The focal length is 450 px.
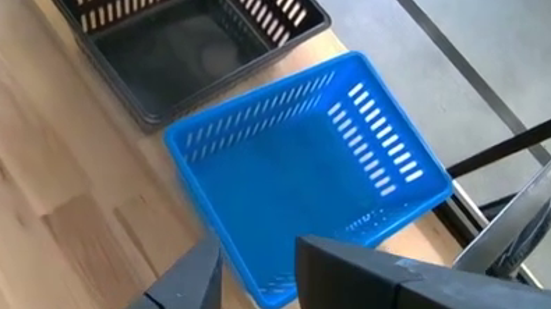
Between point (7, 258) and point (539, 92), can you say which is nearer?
point (7, 258)

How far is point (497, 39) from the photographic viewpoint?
2.01 m

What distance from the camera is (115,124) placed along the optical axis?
33.9 cm

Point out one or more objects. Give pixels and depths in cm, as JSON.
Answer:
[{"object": "blue basket", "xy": [306, 176], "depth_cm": 35.2}]

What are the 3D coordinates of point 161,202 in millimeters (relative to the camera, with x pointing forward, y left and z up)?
(331, 86, -36)

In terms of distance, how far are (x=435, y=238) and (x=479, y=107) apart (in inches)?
61.06

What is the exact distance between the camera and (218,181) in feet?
1.10

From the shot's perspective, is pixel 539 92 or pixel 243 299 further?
pixel 539 92

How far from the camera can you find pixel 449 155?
5.447 feet

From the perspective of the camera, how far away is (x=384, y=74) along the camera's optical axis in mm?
1695

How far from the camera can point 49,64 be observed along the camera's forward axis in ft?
1.11

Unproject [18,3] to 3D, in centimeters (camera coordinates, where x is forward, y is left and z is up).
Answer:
(34.7, 20.7, 12.3)

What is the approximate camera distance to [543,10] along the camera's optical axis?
221.3 cm

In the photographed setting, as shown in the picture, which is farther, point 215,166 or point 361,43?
point 361,43

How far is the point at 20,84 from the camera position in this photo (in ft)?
1.06

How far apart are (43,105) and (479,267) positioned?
0.30 meters

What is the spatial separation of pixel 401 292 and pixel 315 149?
11.72 inches

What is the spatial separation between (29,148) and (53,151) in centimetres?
1.6
